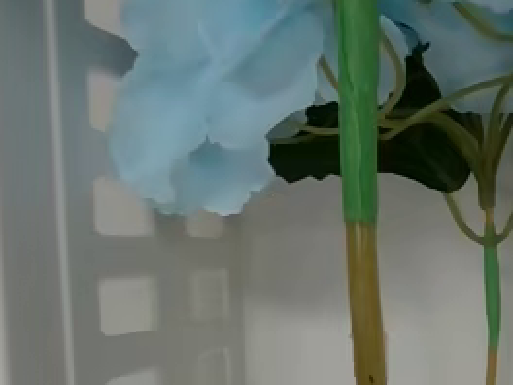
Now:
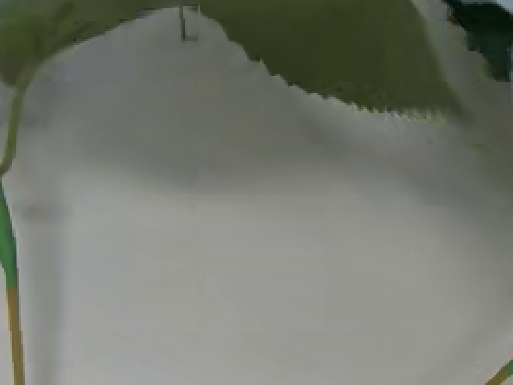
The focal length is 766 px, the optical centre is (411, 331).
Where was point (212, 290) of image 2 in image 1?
out of view
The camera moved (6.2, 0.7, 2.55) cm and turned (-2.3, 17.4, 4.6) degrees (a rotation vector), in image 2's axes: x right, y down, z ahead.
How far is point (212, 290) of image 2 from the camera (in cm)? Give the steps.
Match in image 1: out of view, so can't triangulate
Depth ≈ 22.5 cm
